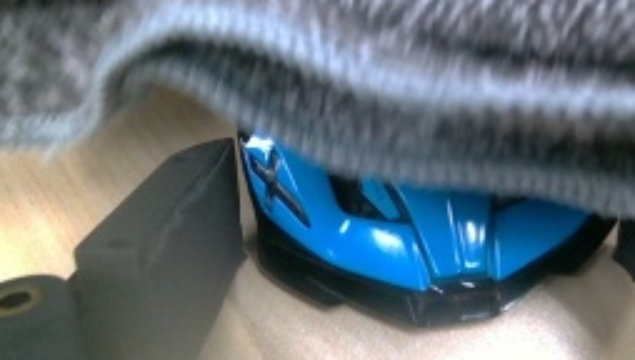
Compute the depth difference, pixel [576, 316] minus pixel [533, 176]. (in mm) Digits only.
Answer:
30
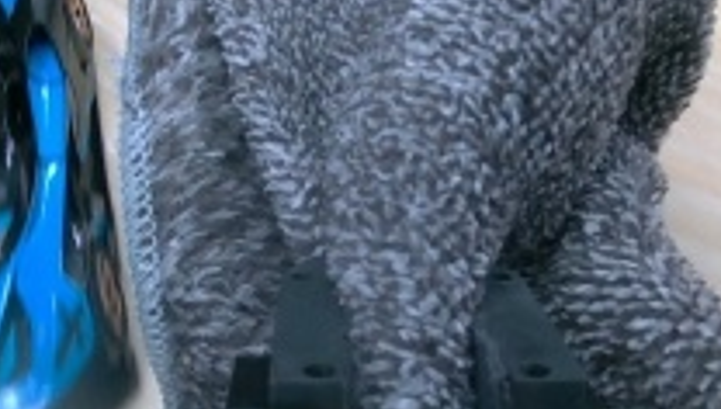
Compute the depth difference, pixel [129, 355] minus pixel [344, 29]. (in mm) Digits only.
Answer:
69
